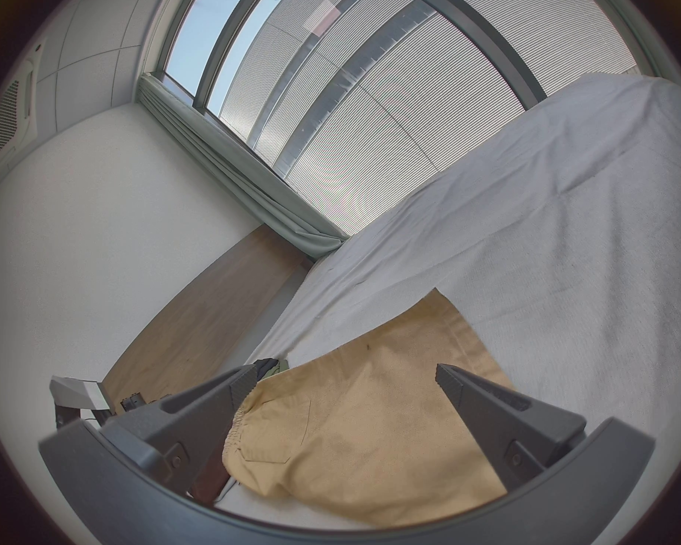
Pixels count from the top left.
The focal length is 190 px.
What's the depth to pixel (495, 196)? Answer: I'd estimate 30.2 centimeters.
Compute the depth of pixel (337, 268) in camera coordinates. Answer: 82.5 centimeters, roughly.
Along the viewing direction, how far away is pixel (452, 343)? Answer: Its depth is about 18.4 centimeters.
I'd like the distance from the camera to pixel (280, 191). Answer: Estimated at 109.9 centimeters.
